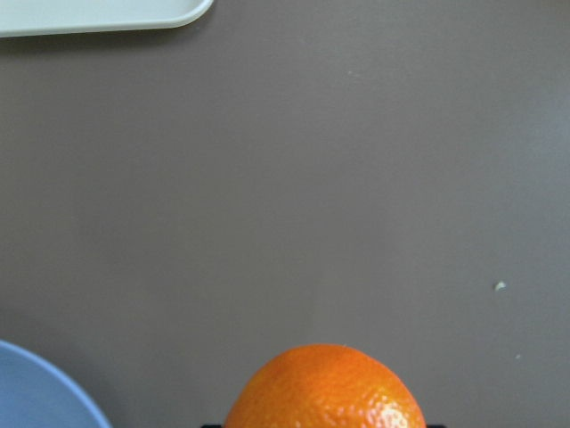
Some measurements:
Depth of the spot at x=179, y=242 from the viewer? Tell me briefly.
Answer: Estimated at 25.9 cm.
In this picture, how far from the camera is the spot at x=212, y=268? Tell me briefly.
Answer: 25.6 cm, roughly.
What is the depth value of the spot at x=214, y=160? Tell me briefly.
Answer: 26.4 cm from the camera.
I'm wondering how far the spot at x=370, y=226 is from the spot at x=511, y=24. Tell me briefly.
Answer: My estimate is 16.3 cm.
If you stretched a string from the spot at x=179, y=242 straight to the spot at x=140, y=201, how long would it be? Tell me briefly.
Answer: Roughly 3.6 cm in a straight line.
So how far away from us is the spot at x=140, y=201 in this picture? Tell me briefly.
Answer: Around 26.2 cm.
